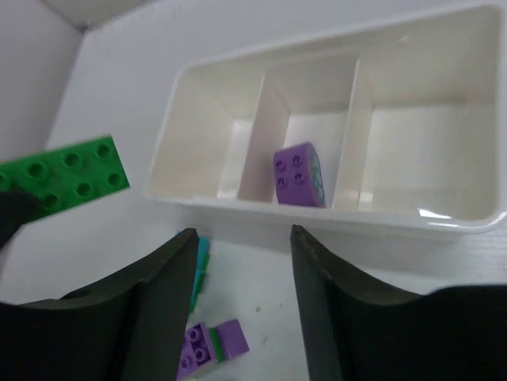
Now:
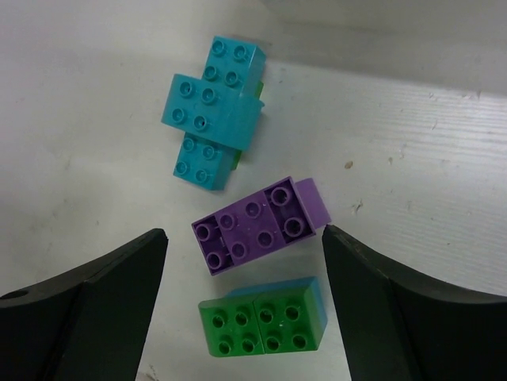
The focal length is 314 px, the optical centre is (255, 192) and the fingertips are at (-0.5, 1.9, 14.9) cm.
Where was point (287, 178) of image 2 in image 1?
[198, 324]
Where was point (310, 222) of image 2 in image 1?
[208, 352]
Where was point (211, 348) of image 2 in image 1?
out of view
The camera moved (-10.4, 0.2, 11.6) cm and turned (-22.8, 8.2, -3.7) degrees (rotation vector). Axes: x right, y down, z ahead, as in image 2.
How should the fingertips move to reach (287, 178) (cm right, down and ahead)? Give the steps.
Same point in image 1: (198, 324)
Lens distortion: small
Corrected for the turn = (198, 324) rotated by (22.8, -8.2, 3.7) degrees = (152, 189)
Disparity in x = 152 - 287 = -135 px
Pixels from centre = 152 - 255 = -103 px
Depth = (focal length × move right - pixels from centre × move ahead) / disparity = (314 × (-10.4) - (-103) × 11.6) / (-135) = (-3265.6 - (-1194.8)) / (-135) = -2070.8 / (-135) = 15.3 cm
Right of the camera = (x - centre x) × depth / focal length = (287 - 255) × 15.3 / 314 = 1.6 cm
Down from the camera = (y - centre y) × depth / focal length = (178 - 192) × 15.3 / 314 = -0.7 cm
From the fingertips = (right, down, depth) - fingertips = (1.6, -0.7, 15.3) - (-0.5, 1.9, 14.9) = (2.1, -2.6, 0.4) cm
Would closing now pinch that exact spot? no
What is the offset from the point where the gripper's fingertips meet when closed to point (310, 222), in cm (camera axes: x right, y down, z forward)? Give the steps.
Same point in image 1: (208, 352)
Lens distortion: small
Corrected for the turn = (208, 352) rotated by (22.8, -8.2, 3.7) degrees = (162, 213)
Disparity in x = 162 - 310 = -148 px
Pixels from centre = 162 - 255 = -93 px
Depth = (focal length × move right - pixels from centre × move ahead) / disparity = (314 × (-10.4) - (-93) × 11.6) / (-148) = (-3265.6 - (-1078.8)) / (-148) = -2186.8 / (-148) = 14.8 cm
Right of the camera = (x - centre x) × depth / focal length = (310 - 255) × 14.8 / 314 = 2.6 cm
Down from the camera = (y - centre y) × depth / focal length = (222 - 192) × 14.8 / 314 = 1.4 cm
From the fingertips = (right, down, depth) - fingertips = (2.6, 1.4, 14.8) - (-0.5, 1.9, 14.9) = (3.1, -0.5, -0.1) cm
Would closing now pinch that exact spot? maybe
